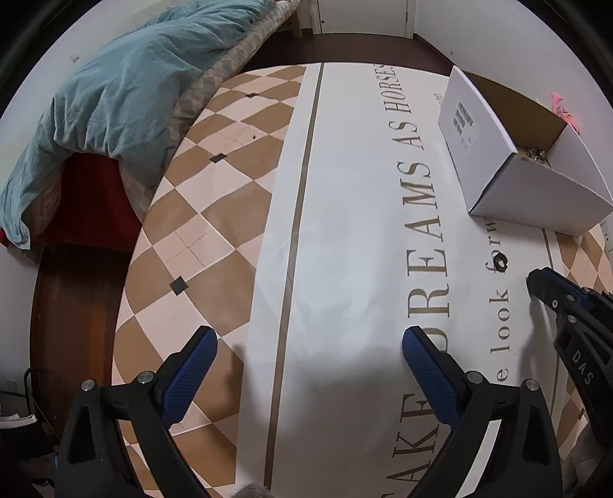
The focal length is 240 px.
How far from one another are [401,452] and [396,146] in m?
0.231

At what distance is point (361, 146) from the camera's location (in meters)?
0.181

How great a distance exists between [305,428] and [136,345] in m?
0.140

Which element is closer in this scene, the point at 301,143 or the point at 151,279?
the point at 151,279

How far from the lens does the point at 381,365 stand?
0.399 ft

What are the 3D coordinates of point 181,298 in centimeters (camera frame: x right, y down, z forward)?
(-9.1, 2.7, 15.0)

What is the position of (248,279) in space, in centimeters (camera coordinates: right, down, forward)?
(-3.9, 1.2, 14.9)

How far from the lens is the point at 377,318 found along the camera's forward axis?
5.19 inches

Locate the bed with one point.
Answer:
[126, 76]

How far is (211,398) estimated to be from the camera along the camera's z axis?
0.403 feet

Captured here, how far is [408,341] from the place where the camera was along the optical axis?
0.112m

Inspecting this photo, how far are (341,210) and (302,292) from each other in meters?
0.063

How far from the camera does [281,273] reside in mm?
148

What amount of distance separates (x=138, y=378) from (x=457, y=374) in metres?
0.121

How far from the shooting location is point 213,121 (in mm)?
223

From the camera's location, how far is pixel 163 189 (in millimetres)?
192

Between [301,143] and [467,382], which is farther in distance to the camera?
[301,143]

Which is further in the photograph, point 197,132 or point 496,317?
point 197,132
